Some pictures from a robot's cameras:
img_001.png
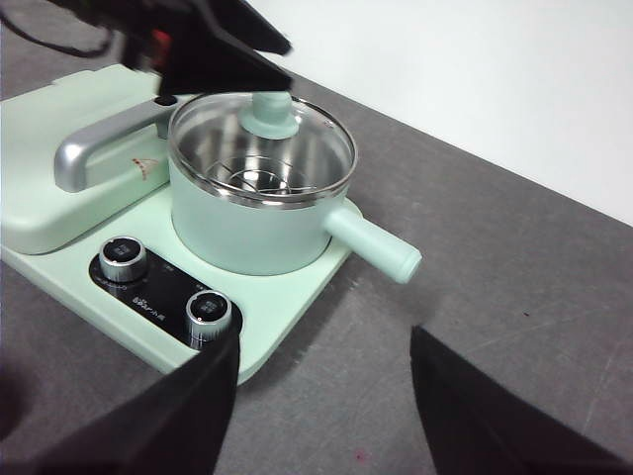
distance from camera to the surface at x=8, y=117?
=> about 0.408 metres
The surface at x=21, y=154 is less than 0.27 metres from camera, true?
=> no
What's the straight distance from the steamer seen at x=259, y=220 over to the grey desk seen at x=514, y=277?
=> about 0.349 metres
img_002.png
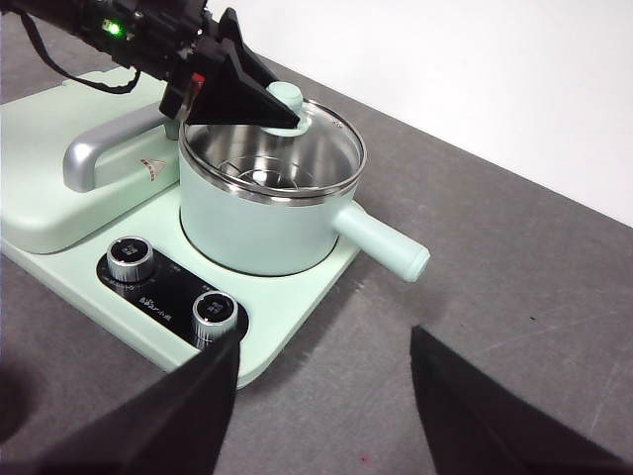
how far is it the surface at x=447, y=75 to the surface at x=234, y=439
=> about 0.597 metres
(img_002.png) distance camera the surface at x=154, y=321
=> about 0.332 metres
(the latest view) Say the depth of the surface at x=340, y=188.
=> about 0.350 metres
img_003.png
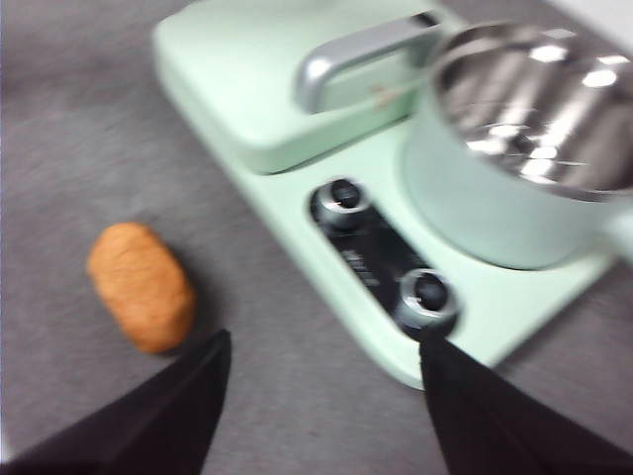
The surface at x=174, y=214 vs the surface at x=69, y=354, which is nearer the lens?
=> the surface at x=69, y=354
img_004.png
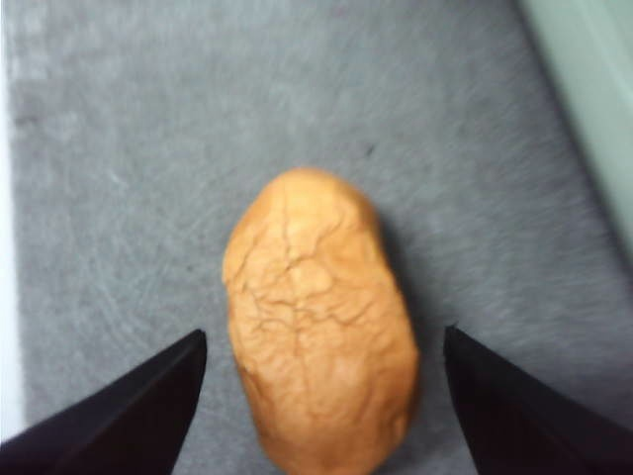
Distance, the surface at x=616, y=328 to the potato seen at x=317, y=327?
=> about 0.110 metres
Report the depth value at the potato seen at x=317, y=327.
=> about 0.117 metres
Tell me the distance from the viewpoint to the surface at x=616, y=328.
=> about 0.155 metres
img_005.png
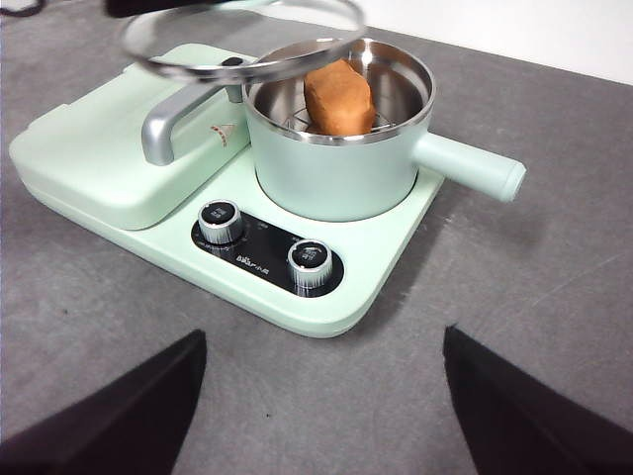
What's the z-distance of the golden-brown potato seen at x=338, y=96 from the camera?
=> about 0.362 metres
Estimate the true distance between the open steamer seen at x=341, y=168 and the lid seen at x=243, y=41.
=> about 0.495 metres
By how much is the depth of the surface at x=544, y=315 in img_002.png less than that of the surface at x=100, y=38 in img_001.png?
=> 0.230 metres
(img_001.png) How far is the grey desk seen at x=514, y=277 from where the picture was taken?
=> about 0.540 metres
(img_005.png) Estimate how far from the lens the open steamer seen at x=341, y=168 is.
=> about 0.335 metres
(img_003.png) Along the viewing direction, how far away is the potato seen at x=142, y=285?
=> about 0.284 metres
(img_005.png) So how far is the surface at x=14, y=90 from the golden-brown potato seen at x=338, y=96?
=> about 0.521 metres
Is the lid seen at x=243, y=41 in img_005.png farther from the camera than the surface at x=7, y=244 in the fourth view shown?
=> yes
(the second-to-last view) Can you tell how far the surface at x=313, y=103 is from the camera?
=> about 0.185 metres
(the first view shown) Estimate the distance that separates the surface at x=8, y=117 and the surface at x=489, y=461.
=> about 0.482 metres
